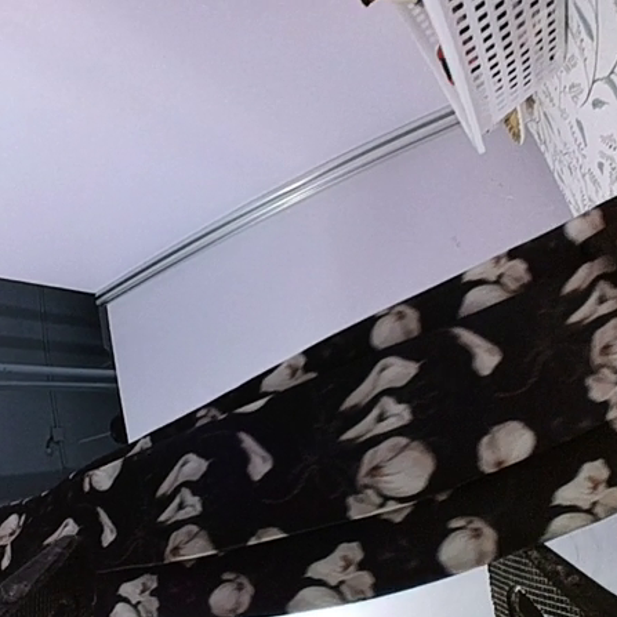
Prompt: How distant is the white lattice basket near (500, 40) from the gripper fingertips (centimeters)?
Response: about 29.3 centimetres

